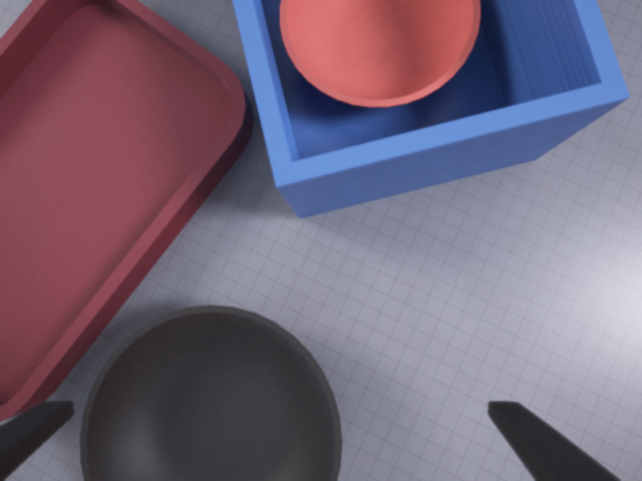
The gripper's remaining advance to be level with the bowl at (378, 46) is 11 cm.
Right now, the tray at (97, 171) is 17 cm from the gripper tips.
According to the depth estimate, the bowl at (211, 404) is 19 cm from the camera.
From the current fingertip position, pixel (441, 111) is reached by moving 7 cm to the right, 9 cm up and 11 cm forward.
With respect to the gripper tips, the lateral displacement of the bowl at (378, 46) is 4 cm to the right.
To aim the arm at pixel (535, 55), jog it 10 cm to the right and 11 cm up.
